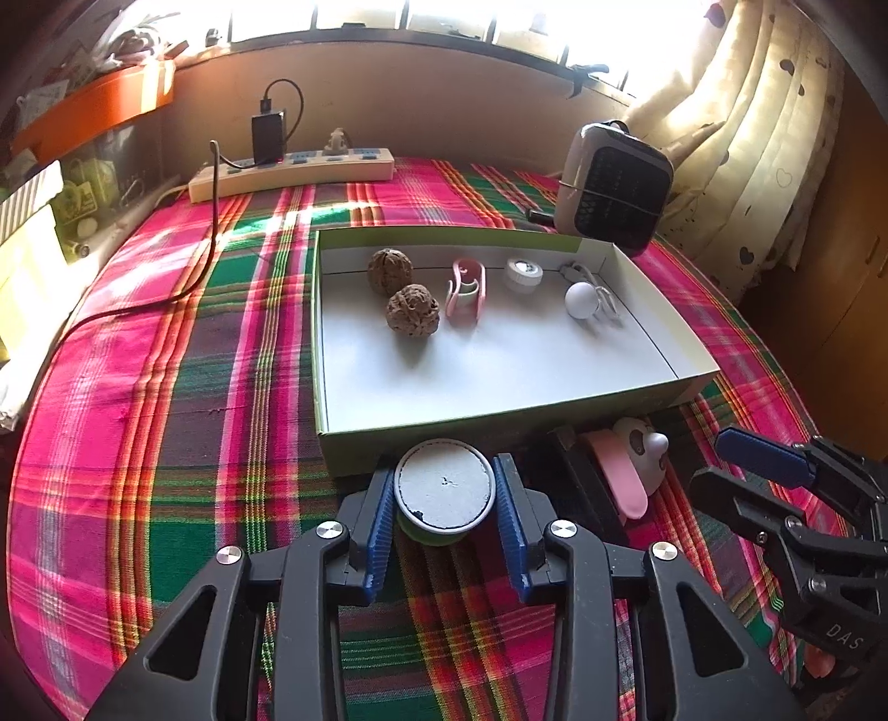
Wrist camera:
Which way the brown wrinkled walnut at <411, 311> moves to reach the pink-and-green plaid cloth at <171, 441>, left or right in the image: left.
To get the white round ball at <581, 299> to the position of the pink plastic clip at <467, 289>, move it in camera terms 0.080m to the left, 0.002m up and 0.008m back.
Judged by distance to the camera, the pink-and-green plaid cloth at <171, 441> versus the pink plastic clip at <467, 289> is closer.
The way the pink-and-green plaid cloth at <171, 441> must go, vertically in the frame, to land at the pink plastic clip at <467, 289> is up.
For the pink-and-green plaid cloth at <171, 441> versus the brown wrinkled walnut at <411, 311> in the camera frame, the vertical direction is down.
